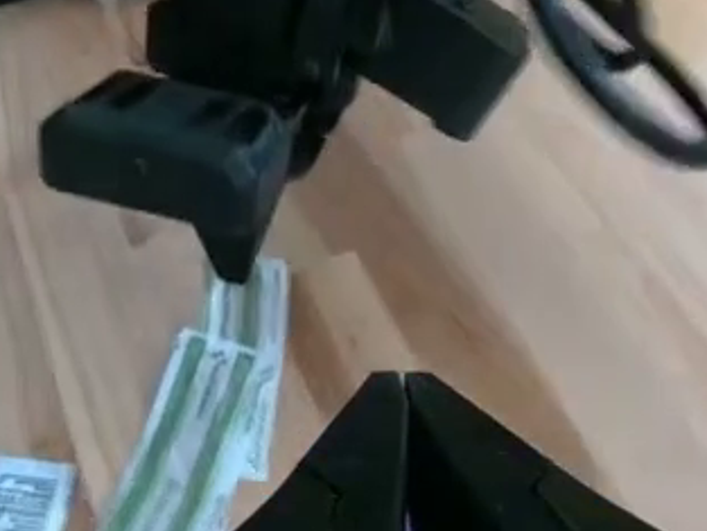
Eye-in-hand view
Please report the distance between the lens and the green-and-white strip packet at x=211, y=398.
Approx. 11.1 inches

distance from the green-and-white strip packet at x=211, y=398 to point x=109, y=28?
Approx. 8.7 inches

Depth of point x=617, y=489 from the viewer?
Approx. 10.6 inches

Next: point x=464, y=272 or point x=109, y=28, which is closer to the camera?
Point x=464, y=272

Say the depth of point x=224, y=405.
Approx. 11.1 inches

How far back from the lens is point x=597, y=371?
Approx. 11.5 inches

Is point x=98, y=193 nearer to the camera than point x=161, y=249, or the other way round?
Point x=98, y=193

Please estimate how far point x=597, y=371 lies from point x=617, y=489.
Approx. 1.8 inches

